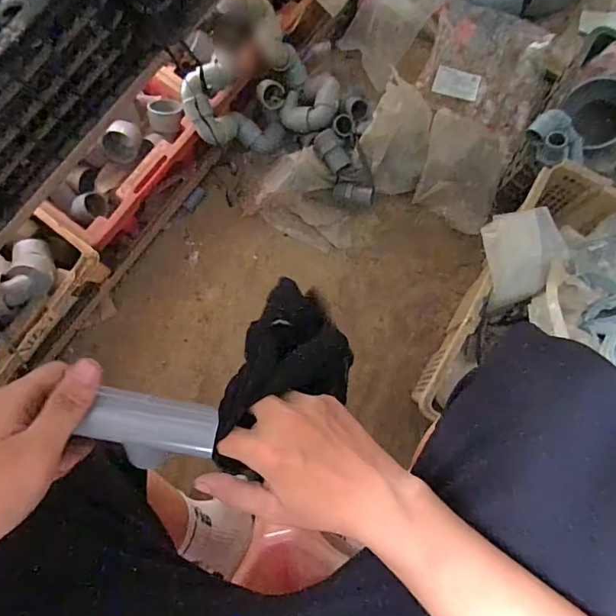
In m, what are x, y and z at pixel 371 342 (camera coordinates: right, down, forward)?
(0.130, 0.070, 0.941)

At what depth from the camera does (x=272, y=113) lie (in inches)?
37.17

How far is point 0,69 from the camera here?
0.454 m

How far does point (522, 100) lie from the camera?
1.014m

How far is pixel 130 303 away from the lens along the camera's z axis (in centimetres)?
96.1

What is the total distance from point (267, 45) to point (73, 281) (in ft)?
1.834

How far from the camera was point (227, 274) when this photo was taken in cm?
98.2

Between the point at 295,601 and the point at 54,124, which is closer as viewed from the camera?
the point at 295,601

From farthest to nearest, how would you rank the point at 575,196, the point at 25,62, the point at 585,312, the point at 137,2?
1. the point at 575,196
2. the point at 585,312
3. the point at 137,2
4. the point at 25,62

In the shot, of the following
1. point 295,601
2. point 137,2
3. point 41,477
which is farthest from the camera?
point 137,2

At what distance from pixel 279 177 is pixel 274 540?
2.178ft

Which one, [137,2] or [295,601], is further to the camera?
[137,2]

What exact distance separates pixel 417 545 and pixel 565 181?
28.77 inches

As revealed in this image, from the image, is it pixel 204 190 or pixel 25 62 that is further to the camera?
pixel 204 190

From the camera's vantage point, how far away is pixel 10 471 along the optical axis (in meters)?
0.243

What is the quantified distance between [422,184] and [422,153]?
0.062m

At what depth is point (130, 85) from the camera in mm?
616

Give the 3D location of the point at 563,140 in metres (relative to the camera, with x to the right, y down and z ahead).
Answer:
(0.433, -0.283, 0.772)

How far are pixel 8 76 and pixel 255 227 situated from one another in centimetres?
56.8

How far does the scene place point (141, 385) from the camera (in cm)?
93.7

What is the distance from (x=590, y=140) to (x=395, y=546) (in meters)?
0.892

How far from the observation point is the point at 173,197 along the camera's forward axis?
3.117ft

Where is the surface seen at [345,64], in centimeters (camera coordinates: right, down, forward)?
(8.3, -54.3, 102.2)
